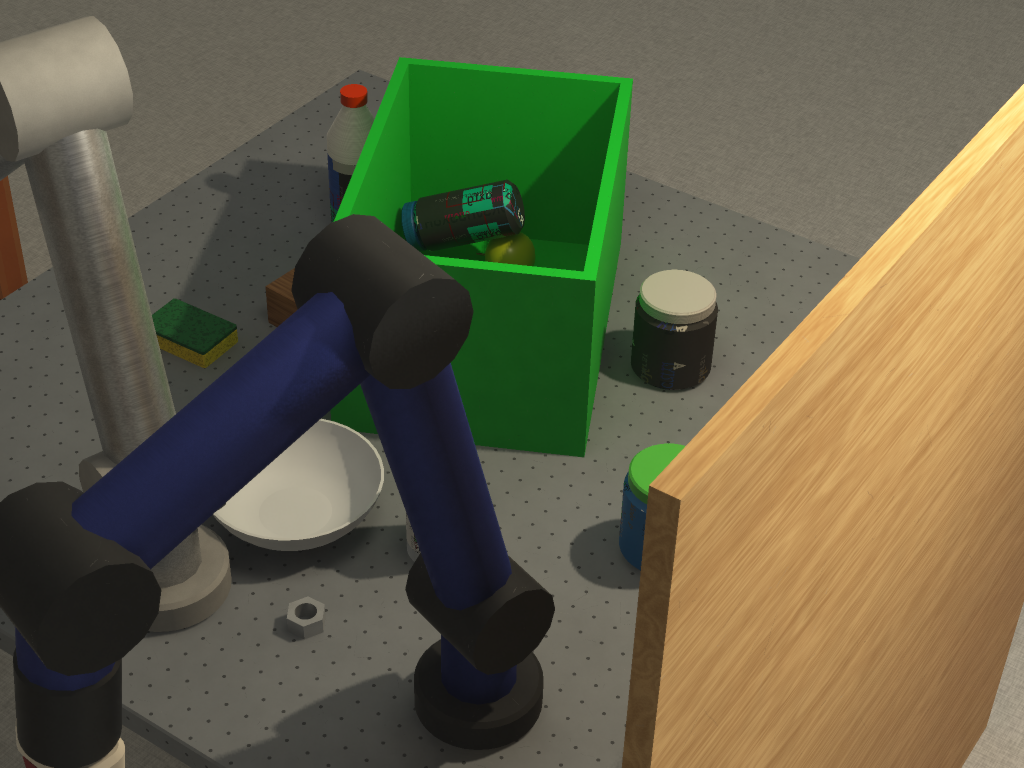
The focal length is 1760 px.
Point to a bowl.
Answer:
(308, 491)

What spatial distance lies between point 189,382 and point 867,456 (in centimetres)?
84.0

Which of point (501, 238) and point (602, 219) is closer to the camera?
point (602, 219)

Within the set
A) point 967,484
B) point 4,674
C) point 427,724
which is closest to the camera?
point 427,724

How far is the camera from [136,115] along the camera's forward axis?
11.519ft

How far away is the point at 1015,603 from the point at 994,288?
857 millimetres

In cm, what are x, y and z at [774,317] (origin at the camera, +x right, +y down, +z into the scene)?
(29.2, -7.4, 195.8)

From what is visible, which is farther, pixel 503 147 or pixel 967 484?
pixel 503 147

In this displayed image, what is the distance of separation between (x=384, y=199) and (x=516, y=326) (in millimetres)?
285

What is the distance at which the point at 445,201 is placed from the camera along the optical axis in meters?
1.937

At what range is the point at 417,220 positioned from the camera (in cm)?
194.2

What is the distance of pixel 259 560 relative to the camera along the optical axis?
165.0cm

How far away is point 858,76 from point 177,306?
2.167m

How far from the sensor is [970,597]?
1.853 m

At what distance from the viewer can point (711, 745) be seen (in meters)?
1.199

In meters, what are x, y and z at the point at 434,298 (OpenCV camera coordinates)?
(-0.050, -0.056, 1.142)

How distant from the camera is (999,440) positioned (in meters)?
1.655

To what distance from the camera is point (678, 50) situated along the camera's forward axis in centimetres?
376.4

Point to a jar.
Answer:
(674, 329)
